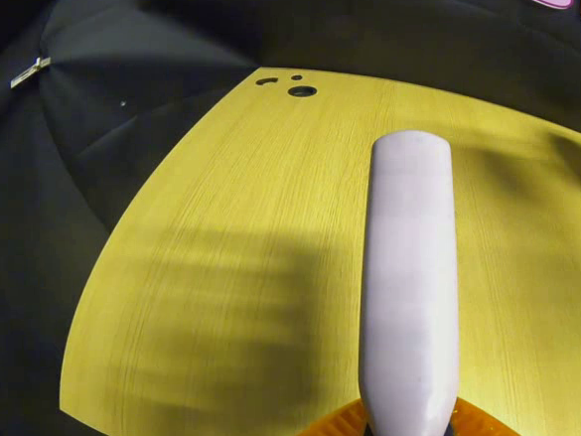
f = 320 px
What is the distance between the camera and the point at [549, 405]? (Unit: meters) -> Its depth is about 0.161 m.
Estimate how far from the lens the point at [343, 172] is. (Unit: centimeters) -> Close to 38.4 cm.
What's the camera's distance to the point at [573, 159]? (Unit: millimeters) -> The camera is 426 mm from the point at [573, 159].
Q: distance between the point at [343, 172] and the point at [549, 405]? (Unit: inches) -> Looks like 14.6 in.
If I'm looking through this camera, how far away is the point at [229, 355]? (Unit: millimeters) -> Roughly 238 mm from the viewpoint.
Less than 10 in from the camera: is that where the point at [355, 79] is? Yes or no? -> no
